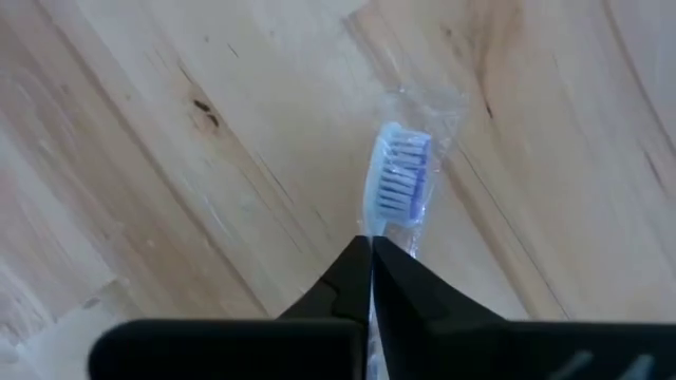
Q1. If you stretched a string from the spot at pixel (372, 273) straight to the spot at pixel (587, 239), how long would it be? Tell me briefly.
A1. The distance is about 3.3 inches.

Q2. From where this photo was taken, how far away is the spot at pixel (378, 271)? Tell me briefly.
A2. The depth is 3.4 inches.

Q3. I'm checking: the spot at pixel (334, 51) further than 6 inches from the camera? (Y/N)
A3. N.

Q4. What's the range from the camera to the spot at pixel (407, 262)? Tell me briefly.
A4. Its depth is about 3.4 inches.

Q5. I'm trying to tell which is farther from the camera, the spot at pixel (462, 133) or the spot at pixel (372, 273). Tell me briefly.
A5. The spot at pixel (462, 133), by depth.

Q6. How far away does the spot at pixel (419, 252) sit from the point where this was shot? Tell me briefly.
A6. Roughly 4.6 inches.

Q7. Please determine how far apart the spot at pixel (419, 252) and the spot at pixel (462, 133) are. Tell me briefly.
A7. About 1.7 inches.

